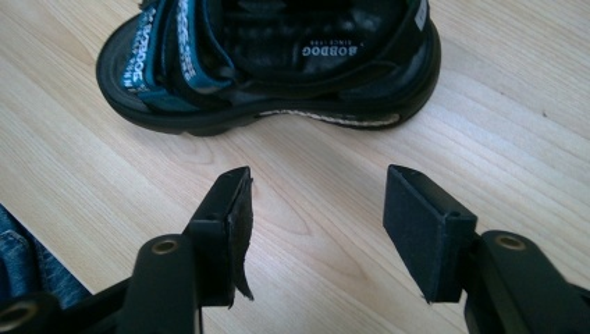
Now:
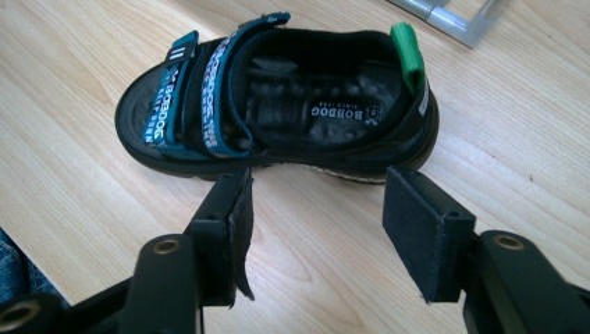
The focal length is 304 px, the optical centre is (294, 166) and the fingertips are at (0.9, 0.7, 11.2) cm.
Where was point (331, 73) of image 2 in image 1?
[322, 8]
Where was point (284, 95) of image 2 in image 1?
[273, 38]
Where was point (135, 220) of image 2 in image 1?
[127, 183]
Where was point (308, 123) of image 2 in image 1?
[299, 64]
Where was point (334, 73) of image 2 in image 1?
[325, 8]
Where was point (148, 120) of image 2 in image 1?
[126, 64]
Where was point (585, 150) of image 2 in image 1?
out of view
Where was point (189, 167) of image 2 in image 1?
[177, 121]
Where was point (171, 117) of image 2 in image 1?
[150, 58]
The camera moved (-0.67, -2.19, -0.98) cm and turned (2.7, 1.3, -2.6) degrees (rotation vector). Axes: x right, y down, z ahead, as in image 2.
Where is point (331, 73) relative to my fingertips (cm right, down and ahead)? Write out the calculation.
Match in image 1: (322, 8)
Lens distortion: small
With the camera's turn undone = (322, 8) rotated by (-2.7, -1.3, 2.6) degrees = (321, 27)
Disparity in y = 27 − 73 = -46 px
Pixels from centre = 27 − 166 = -139 px
Depth = (focal length × move down − pixels from centre × move ahead) / disparity = (304 × (-2.19) − (-139) × (-0.98)) / (-46) = (-665.76 − 136.22) / (-46) = -801.98 / (-46) = 17.4 cm
Right of the camera = (x − centre x) × depth / focal length = (331 − 294) × 17.4 / 304 = 2.1 cm
Down from the camera = (y − centre y) × depth / focal length = (73 − 166) × 17.4 / 304 = -5.3 cm
Offset = (right, down, depth) − fingertips = (2.1, -5.3, 17.4) − (0.9, 0.7, 11.2) = (1.2, -6.0, 6.2) cm
Between the fingers? no
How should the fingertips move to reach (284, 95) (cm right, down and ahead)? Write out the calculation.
Match in image 1: (273, 38)
Lens distortion: small
With the camera's turn undone = (273, 38) rotated by (-2.7, -1.3, 2.6) degrees = (272, 53)
Disparity in y = 53 − 95 = -42 px
Pixels from centre = 53 − 166 = -113 px
Depth = (focal length × move down − pixels from centre × move ahead) / disparity = (304 × (-2.19) − (-113) × (-0.98)) / (-42) = (-665.76 − 110.74) / (-42) = -776.5 / (-42) = 18.5 cm
Right of the camera = (x − centre x) × depth / focal length = (284 − 294) × 18.5 / 304 = -0.6 cm
Down from the camera = (y − centre y) × depth / focal length = (95 − 166) × 18.5 / 304 = -4.3 cm
Offset = (right, down, depth) − fingertips = (-0.6, -4.3, 18.5) − (0.9, 0.7, 11.2) = (-1.5, -5.0, 7.3) cm
Between the fingers? no
